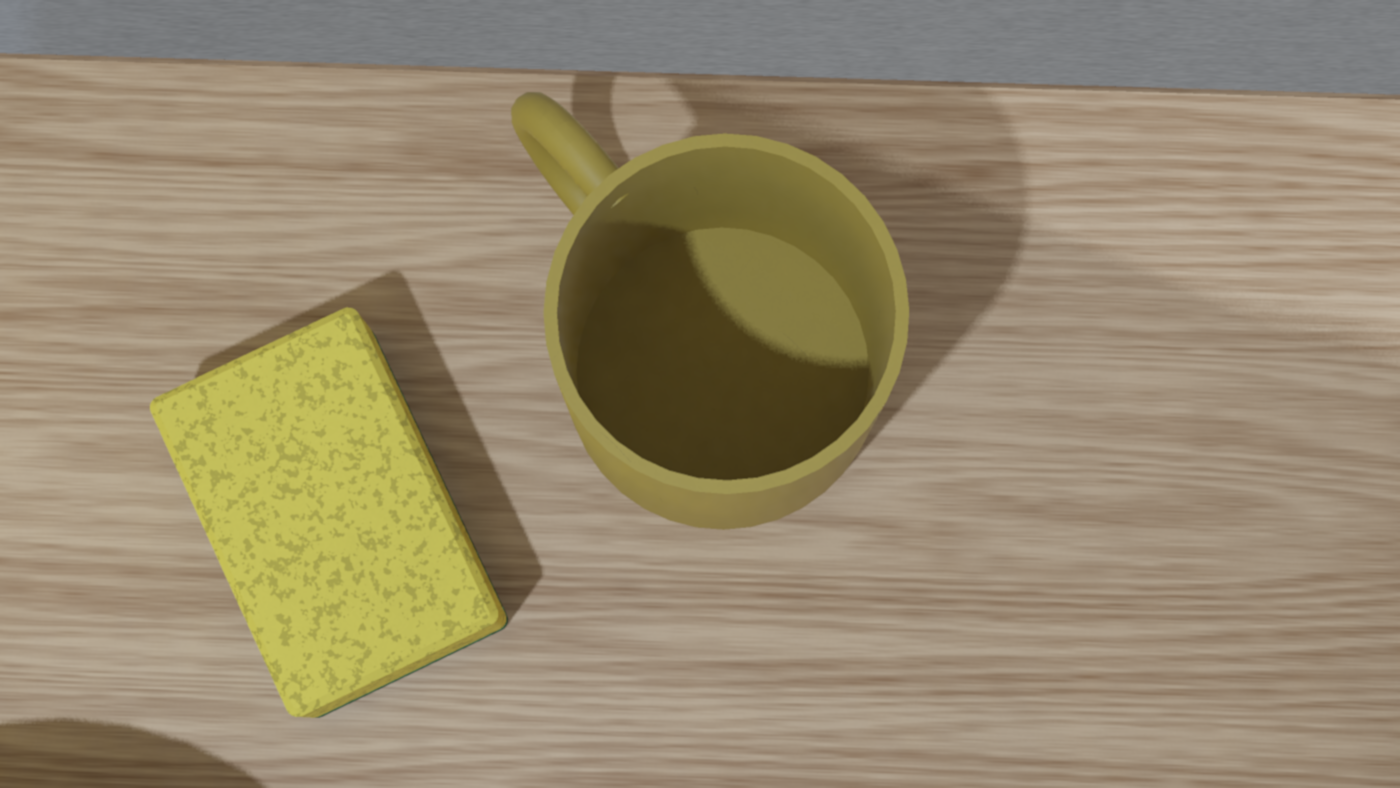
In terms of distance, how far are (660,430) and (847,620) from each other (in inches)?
2.71

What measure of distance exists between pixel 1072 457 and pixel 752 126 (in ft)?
0.399

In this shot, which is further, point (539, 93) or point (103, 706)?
point (103, 706)

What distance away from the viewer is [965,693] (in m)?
0.629

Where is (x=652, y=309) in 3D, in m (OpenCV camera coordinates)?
(-0.012, -0.022, 0.639)

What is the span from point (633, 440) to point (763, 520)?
0.040m

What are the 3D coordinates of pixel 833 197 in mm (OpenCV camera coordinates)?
(31, -45, 564)

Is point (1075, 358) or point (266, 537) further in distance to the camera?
point (1075, 358)

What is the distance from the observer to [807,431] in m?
0.635

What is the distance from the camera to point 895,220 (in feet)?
2.122

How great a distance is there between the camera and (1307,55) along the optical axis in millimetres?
1289

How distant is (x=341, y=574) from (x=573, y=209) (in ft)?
0.358

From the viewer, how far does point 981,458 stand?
0.638m

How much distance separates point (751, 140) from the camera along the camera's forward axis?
555 mm

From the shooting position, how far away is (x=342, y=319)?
23.92 inches

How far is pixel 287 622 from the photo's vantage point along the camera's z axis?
59.7 centimetres
